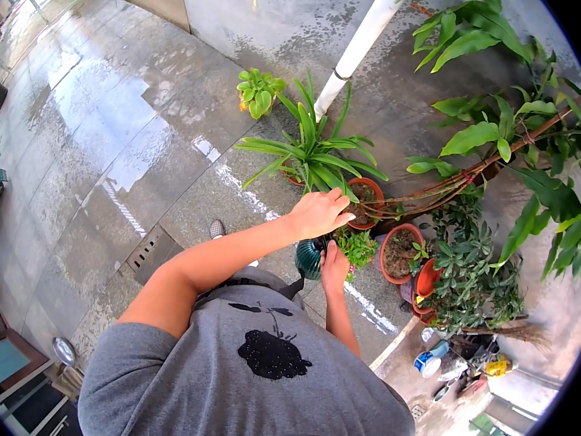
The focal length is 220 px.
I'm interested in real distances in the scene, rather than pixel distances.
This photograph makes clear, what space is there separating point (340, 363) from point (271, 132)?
4.657ft

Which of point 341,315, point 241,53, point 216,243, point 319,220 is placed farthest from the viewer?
point 241,53

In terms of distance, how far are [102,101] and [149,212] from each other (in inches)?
45.07

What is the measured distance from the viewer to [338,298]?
464 mm

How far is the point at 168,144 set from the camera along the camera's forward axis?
4.283 ft

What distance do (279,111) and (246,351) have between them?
4.876 ft

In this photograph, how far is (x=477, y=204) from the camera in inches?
30.12

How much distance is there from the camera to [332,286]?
472mm

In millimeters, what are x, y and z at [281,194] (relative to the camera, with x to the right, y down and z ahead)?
(-61, -158, 1465)

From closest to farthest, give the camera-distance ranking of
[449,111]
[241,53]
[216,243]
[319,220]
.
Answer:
[216,243]
[319,220]
[449,111]
[241,53]

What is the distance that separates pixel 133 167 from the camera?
1260mm

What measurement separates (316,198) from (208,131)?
1216 mm

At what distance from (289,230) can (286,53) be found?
43.17 inches

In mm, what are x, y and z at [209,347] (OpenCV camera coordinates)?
(-87, 148, 210)

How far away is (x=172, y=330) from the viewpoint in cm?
20.7

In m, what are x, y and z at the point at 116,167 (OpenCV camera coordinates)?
(-1.274, -0.358, 1.245)

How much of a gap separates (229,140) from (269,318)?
132.1 cm

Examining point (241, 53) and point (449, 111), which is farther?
point (241, 53)

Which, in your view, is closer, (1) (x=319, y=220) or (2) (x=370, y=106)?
(1) (x=319, y=220)

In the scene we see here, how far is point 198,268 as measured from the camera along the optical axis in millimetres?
311

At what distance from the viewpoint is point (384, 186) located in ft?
4.500

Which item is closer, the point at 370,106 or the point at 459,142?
the point at 459,142

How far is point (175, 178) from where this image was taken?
131.3 cm
